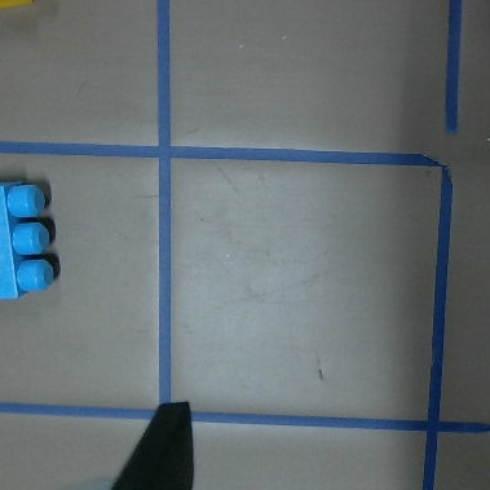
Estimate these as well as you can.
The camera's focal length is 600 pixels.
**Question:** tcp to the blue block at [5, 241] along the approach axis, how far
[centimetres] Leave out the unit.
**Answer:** 32.5

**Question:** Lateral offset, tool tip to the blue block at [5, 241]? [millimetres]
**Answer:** left by 280

